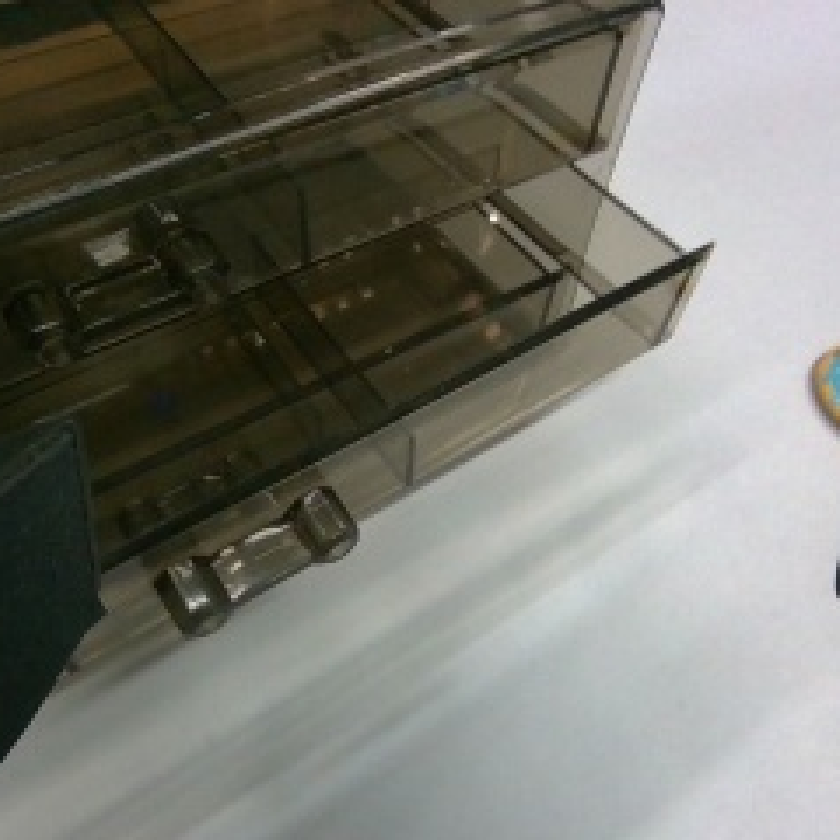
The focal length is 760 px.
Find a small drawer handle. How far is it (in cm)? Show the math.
Pixel: (208, 586)
Endpoints: (170, 608), (351, 515)
Apparent size = sqrt((351 - 170)**2 + (608 - 515)**2) = 203 px
True size ~ 3.3 cm
Depth = focal length * true size / apparent size = 760 * 3.3 / 203 = 12.4 cm
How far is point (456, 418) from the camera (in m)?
0.146
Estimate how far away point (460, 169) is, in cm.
15.2
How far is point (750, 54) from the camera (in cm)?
33.6
